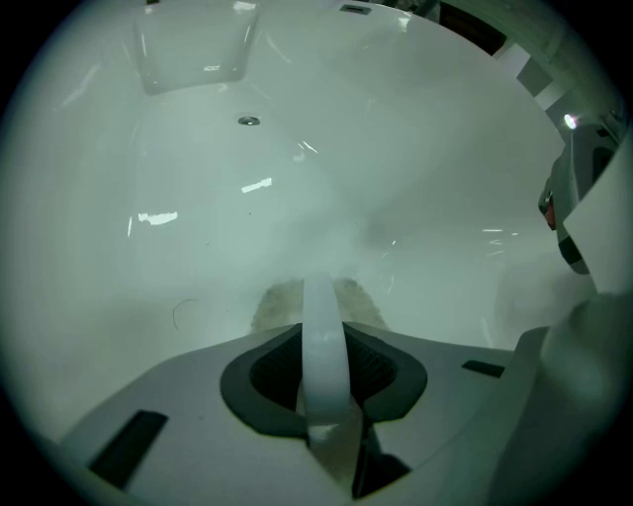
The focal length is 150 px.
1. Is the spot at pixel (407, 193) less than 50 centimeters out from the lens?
Yes
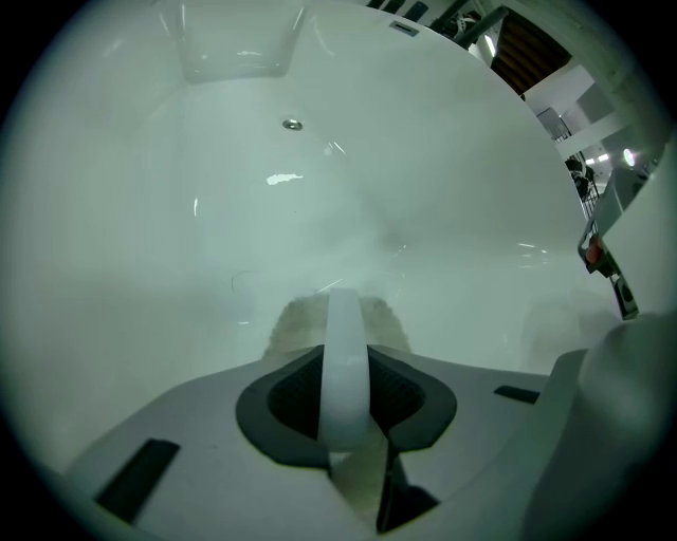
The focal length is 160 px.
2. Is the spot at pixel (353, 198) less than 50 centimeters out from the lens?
Yes
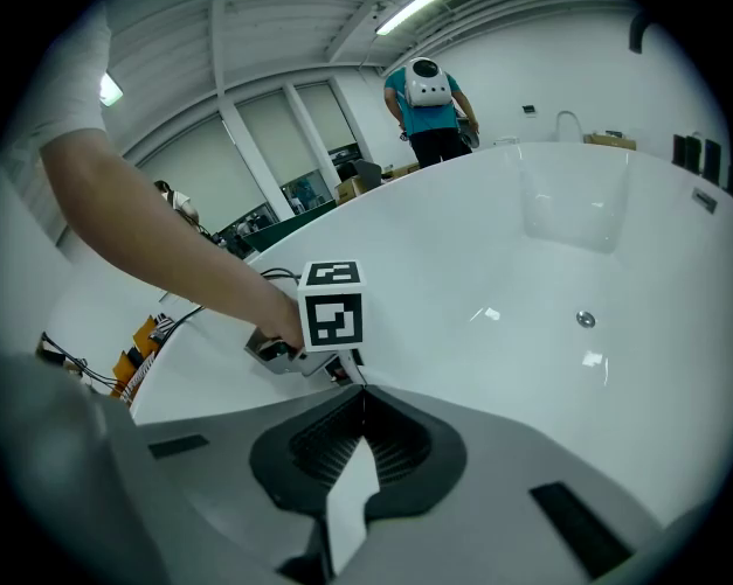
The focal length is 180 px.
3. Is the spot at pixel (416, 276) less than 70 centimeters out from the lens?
Yes
